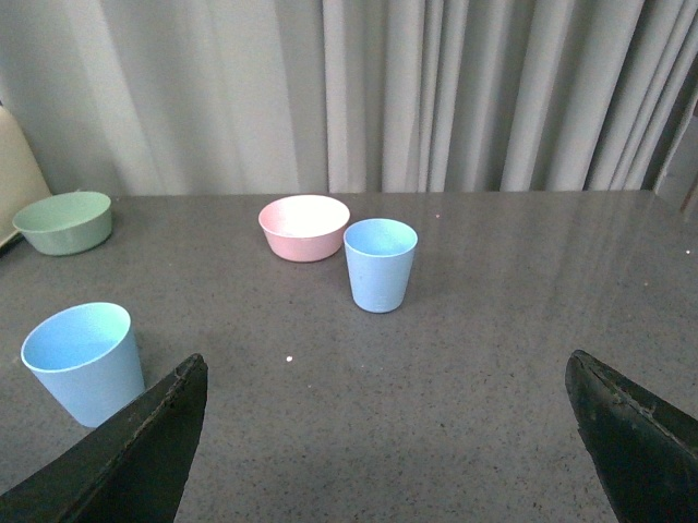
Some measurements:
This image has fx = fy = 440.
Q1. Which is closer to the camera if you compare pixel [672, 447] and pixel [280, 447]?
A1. Pixel [672, 447].

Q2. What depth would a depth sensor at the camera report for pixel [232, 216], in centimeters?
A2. 67.8 centimetres.

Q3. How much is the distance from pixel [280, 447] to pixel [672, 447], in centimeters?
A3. 31.2 centimetres.

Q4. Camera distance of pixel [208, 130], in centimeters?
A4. 71.0 centimetres.

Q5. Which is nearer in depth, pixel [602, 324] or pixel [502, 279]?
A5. Pixel [602, 324].

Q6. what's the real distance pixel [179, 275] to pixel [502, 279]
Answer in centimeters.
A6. 40.0 centimetres.

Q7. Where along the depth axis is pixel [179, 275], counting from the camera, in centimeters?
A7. 54.2 centimetres.

